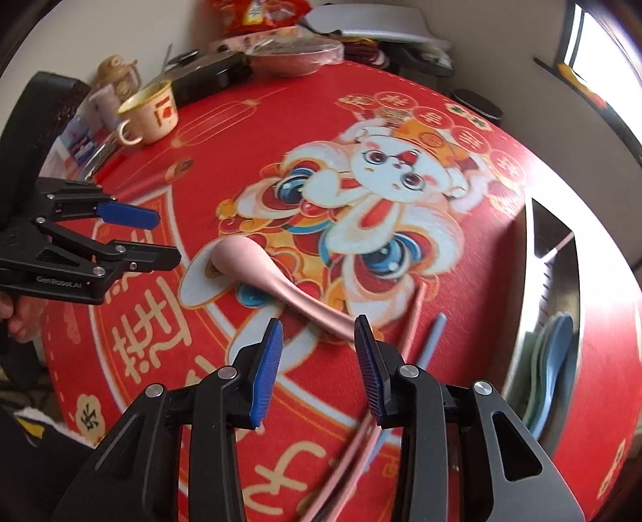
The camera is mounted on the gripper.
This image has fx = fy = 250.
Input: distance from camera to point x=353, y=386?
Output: Somewhere near 6.1 in.
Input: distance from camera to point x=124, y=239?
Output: Somewhere near 8.6 in.
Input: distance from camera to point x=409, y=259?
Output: Somewhere near 7.8 in.
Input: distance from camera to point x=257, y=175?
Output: Somewhere near 9.8 in.
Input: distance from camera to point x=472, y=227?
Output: Somewhere near 8.4 in.
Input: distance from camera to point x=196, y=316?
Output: Somewhere near 7.0 in.
